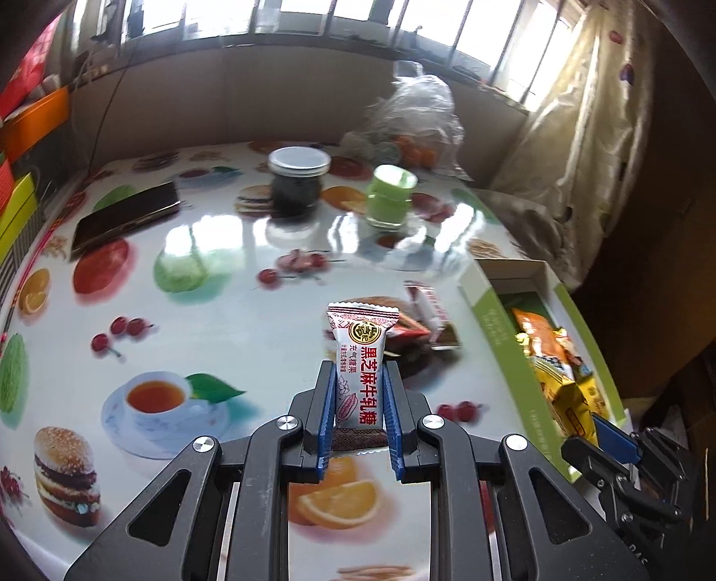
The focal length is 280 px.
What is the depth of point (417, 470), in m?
0.065
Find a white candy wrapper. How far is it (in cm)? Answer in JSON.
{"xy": [361, 375], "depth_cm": 11.2}
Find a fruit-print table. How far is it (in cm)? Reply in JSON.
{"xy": [201, 313], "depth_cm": 20.3}
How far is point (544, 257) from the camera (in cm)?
58.1
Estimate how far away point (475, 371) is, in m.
0.226
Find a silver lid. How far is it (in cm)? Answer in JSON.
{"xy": [299, 159], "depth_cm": 28.1}
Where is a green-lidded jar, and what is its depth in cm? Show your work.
Position in the image: (389, 196)
Edge pixels: (366, 191), (411, 203)
Size in pixels = √((411 − 366)² + (203 − 191)²) = 47 px
Real size ≈ 5.3 cm
Depth = focal length × real size / size in pixels = 280 × 5.3 / 47 = 31.6 cm
